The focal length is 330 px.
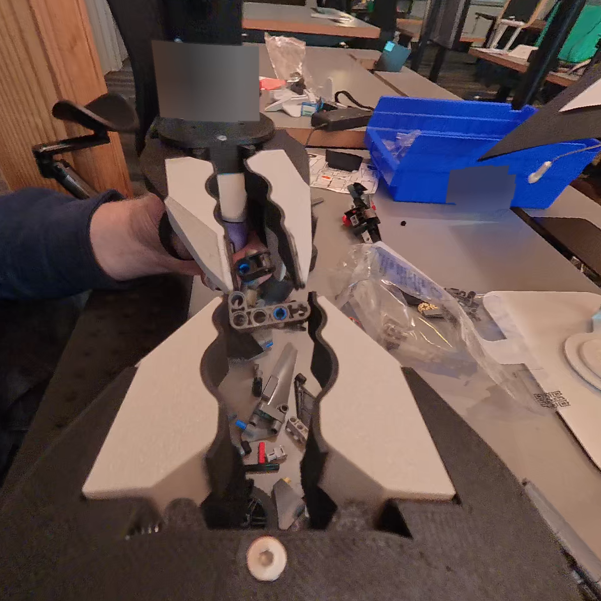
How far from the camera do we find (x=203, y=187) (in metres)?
0.168

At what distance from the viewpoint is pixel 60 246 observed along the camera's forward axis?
28.6 centimetres

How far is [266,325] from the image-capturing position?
0.125 m

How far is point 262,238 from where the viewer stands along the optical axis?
20.6 centimetres

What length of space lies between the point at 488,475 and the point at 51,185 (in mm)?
773

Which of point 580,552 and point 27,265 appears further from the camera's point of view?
point 27,265

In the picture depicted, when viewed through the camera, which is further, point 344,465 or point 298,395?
point 298,395

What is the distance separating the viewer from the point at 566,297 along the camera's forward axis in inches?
16.74

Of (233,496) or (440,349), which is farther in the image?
(440,349)

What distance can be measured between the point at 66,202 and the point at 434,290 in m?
0.345

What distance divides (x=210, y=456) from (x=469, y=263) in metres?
0.468

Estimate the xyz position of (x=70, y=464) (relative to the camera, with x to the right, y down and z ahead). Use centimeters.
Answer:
(-4.6, 3.3, 6.0)

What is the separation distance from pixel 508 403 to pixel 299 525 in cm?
21.4

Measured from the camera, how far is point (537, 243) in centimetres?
52.2

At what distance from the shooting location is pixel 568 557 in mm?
179

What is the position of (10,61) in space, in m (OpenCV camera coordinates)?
(-0.432, -0.351, 0.484)

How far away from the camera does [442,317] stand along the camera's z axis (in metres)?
0.378

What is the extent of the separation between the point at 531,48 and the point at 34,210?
3176 millimetres

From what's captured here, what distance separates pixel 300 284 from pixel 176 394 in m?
0.076

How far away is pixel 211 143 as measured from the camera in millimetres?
197

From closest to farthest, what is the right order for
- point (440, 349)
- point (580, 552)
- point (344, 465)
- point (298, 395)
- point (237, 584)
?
point (237, 584)
point (344, 465)
point (580, 552)
point (298, 395)
point (440, 349)

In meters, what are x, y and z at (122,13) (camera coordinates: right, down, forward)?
(-0.547, -0.862, 1.037)

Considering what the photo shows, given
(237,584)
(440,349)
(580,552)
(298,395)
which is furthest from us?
(440,349)
